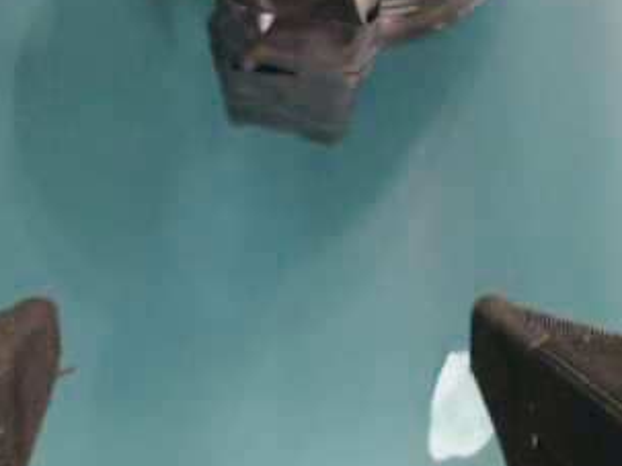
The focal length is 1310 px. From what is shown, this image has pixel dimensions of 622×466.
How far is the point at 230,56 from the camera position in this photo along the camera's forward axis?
17.3cm

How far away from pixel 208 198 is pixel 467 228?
0.05 meters

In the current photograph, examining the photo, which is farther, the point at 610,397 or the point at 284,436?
the point at 284,436

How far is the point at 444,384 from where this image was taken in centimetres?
22.3

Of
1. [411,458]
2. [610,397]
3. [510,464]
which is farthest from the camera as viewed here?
[411,458]

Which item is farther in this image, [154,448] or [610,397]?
[154,448]

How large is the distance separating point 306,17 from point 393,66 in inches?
2.73

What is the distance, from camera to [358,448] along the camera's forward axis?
8.71 inches

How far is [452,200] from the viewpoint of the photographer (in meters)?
0.23

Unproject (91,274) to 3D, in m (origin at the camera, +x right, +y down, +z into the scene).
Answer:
(-0.038, 0.007, 0.228)

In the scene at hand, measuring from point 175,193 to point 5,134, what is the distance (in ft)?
0.11

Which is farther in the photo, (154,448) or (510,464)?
(154,448)

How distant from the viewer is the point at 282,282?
22.7cm

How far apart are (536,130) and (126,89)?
0.242 ft

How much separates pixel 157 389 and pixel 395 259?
47 mm

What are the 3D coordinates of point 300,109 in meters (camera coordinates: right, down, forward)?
(-0.001, -0.017, 0.186)

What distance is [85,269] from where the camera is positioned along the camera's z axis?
22.8 cm

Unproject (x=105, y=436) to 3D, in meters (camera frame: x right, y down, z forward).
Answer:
(-0.035, 0.035, 0.222)

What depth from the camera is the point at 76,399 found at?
0.22 m

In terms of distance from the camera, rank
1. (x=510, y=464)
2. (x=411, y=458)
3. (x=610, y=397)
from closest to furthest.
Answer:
(x=610, y=397)
(x=510, y=464)
(x=411, y=458)

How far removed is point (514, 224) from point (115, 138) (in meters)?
0.07

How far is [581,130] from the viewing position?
9.18 inches

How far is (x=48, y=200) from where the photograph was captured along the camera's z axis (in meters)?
0.23
